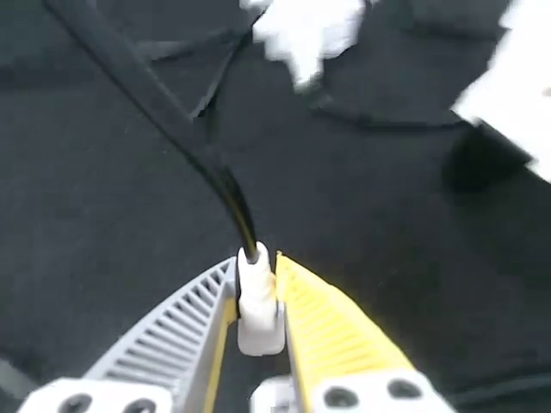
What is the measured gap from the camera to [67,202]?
0.651 ft

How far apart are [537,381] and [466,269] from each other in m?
0.053

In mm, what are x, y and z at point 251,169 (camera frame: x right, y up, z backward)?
(-8, 18, -213)

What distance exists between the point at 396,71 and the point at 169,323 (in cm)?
22.4

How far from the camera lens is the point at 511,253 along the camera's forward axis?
0.194 metres

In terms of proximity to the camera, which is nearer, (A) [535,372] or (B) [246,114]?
(A) [535,372]

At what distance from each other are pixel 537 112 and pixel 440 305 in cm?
9.8

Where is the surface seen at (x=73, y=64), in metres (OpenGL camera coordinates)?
(-0.120, 0.086, -0.246)

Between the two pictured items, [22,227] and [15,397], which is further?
[22,227]

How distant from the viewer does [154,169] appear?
0.211m

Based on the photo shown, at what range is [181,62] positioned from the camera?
0.250 m

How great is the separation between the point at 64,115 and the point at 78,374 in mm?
143

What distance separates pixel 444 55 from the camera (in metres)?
0.263

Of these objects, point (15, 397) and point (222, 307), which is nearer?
point (222, 307)

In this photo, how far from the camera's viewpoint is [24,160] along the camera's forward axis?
21.0 cm

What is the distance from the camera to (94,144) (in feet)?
0.711

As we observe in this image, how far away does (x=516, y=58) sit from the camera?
0.380ft
